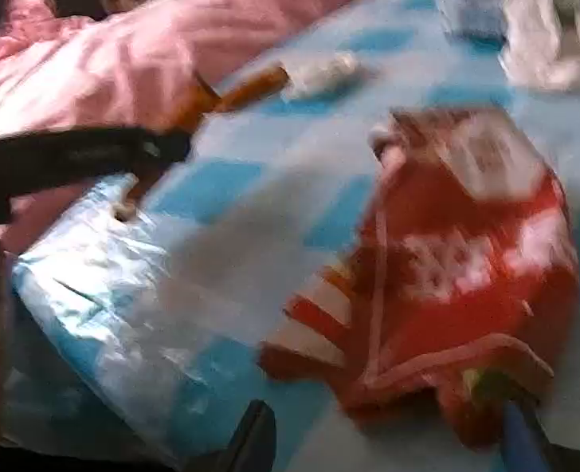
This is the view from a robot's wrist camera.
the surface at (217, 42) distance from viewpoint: 45.4 cm
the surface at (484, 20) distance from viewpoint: 33.0 cm
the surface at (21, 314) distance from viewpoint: 29.8 cm
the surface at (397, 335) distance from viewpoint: 14.0 cm
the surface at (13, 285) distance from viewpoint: 29.5 cm
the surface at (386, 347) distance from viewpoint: 13.9 cm
